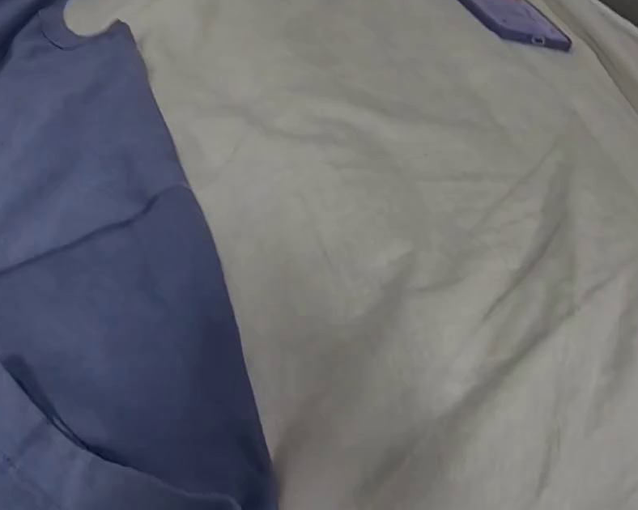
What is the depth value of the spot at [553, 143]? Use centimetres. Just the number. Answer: 23.5
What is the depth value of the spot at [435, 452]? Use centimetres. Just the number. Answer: 12.8
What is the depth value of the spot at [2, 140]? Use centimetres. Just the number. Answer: 18.2
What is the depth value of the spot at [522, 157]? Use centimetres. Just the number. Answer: 22.0
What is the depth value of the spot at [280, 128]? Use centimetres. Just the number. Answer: 20.3
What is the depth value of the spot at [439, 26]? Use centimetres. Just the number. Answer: 30.3
